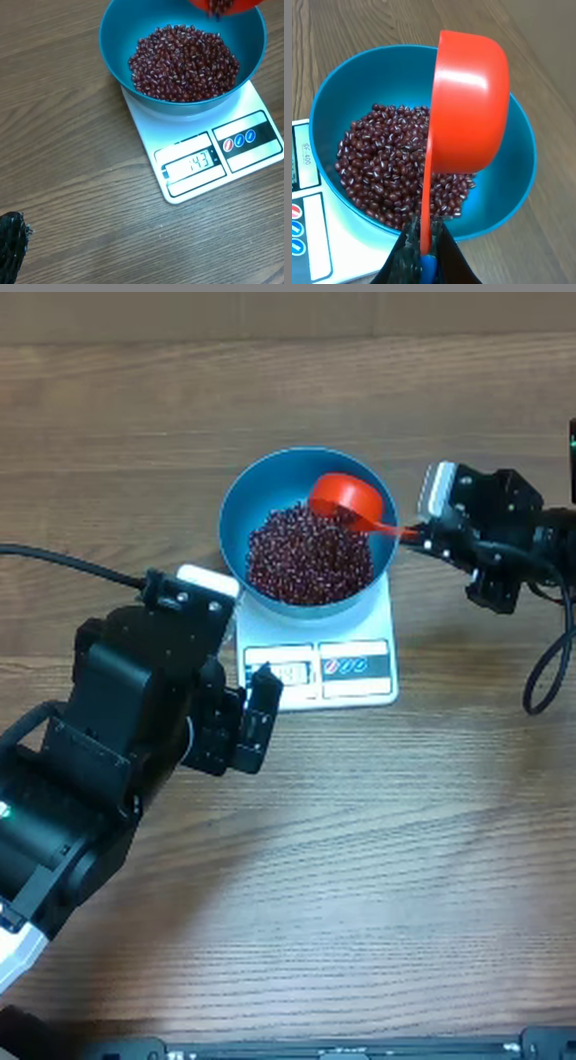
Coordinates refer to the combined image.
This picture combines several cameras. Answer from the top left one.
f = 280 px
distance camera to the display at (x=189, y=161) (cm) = 31.7
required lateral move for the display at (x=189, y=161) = right
